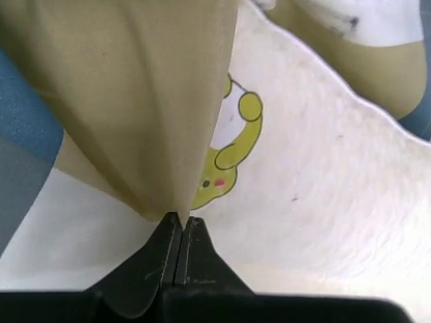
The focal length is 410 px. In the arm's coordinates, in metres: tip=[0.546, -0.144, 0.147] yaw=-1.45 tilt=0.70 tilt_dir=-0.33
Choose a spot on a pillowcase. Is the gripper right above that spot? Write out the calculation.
Pillowcase: pixel (126, 81)
Going straight down, the gripper lands at: (145, 181)
Gap right in the picture ≈ -0.005 m
Gap up in the picture ≈ 0.049 m
Picture right, in the arm's axes = (cos(yaw), sin(yaw)) = (cos(-1.45), sin(-1.45)) = (0.121, -0.993)
Picture up, in the arm's axes = (-sin(yaw), cos(yaw)) = (0.993, 0.121)
Move = gap right * picture right + gap up * picture up = -0.005 * (0.121, -0.993) + 0.049 * (0.993, 0.121) = (0.048, 0.011) m
New position = tip + move = (0.546, -0.144) + (0.048, 0.011) = (0.594, -0.133) m
Length of the move = sqrt(0.048^2 + 0.011^2) = 0.049 m
Lined up (within 0.02 m)? 0.049 >= 0.02, so no
